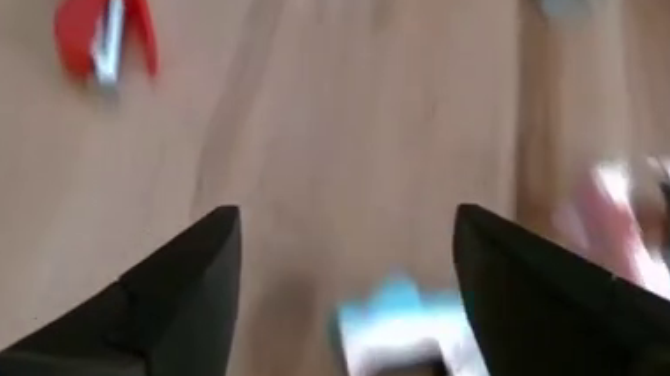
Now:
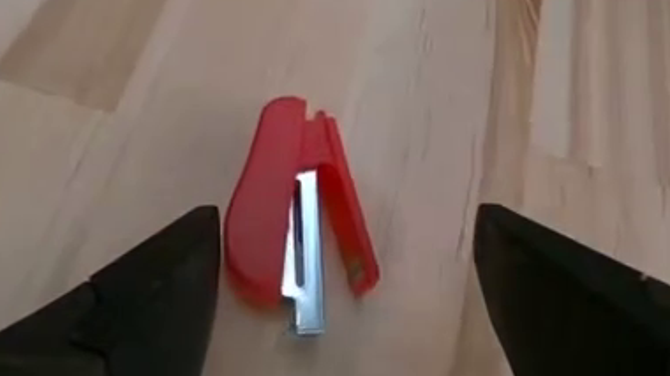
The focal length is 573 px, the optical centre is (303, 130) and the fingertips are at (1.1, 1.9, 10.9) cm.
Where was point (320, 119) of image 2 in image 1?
out of view
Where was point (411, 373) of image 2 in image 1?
[184, 121]
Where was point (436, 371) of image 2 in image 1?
[201, 122]
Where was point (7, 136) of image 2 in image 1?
out of view
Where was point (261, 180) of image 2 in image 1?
out of view
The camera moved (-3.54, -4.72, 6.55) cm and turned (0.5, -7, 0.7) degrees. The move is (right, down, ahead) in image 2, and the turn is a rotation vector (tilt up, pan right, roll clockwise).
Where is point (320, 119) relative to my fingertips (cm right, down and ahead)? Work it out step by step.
In image 1: out of view, so can't triangulate
Depth by eye ≈ 11.6 cm
Right of the camera = (x − centre x) × depth ÷ focal length = (320 − 303) × 11.6 ÷ 573 = 0.3 cm
Down from the camera = (y − centre y) × depth ÷ focal length = (119 − 130) × 11.6 ÷ 573 = -0.2 cm
From the fingertips = (right, down, depth) − fingertips = (0.3, -0.2, 11.6) − (1.1, 1.9, 10.9) = (-0.8, -2.1, 0.7) cm
Between the fingers? maybe
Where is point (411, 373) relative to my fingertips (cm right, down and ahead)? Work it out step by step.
In image 1: (184, 121)
Lens distortion: small
Without the rotation = (184, 121) rotated by (-0.5, 7, -0.7) degrees = (256, 127)
Disparity in y = 127 − 373 = -246 px
Pixels from centre = 127 − 130 = -3 px
Depth = (focal length × move down − pixels from centre × move ahead) ÷ disparity = (573 × (-4.72) − (-3) × 6.55) ÷ (-246) = (-2704.56 − (-19.65)) ÷ (-246) = -2684.91 ÷ (-246) = 10.9 cm
Right of the camera = (x − centre x) × depth ÷ focal length = (411 − 303) × 10.9 ÷ 573 = 2.1 cm
Down from the camera = (y − centre y) × depth ÷ focal length = (373 − 130) × 10.9 ÷ 573 = 4.6 cm
From the fingertips = (right, down, depth) − fingertips = (2.1, 4.6, 10.9) − (1.1, 1.9, 10.9) = (1.0, 2.7, 0.0) cm
Between the fingers? no
